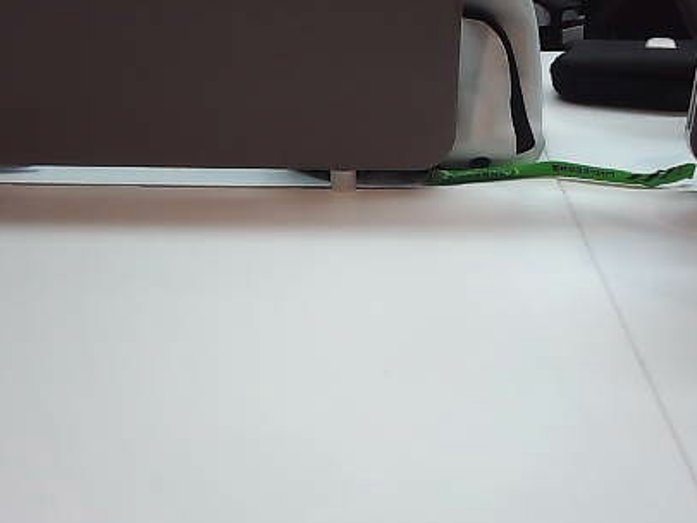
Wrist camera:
Pixel (324, 157) and pixel (530, 387): which of them is farther from the lens?
pixel (324, 157)
Quick one: depth of pixel (30, 143) (inches)?
approx. 28.8 inches
Report the depth value at pixel (100, 2). (Unit: inches)
approx. 26.5 inches
Which is closest to the camera between pixel (310, 312) and pixel (186, 468)?
pixel (186, 468)
Is pixel (444, 52) less than 17 inches from the camera?
no
